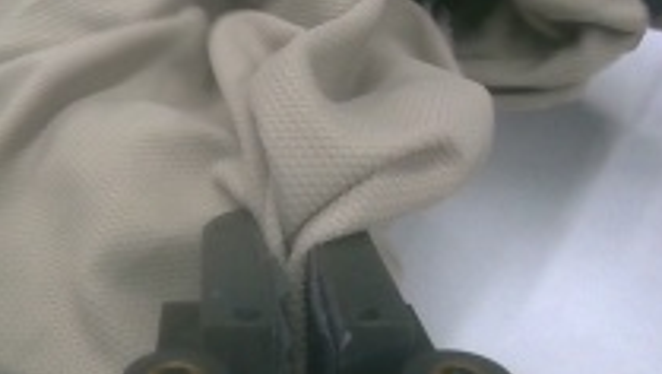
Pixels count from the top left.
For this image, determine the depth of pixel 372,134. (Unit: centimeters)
11.2 centimeters
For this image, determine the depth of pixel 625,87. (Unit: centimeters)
27.5 centimeters
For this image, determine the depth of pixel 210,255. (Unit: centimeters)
9.4 centimeters
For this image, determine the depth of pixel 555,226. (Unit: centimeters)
22.0 centimeters
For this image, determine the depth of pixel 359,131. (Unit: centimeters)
11.3 centimeters
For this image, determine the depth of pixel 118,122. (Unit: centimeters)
12.8 centimeters
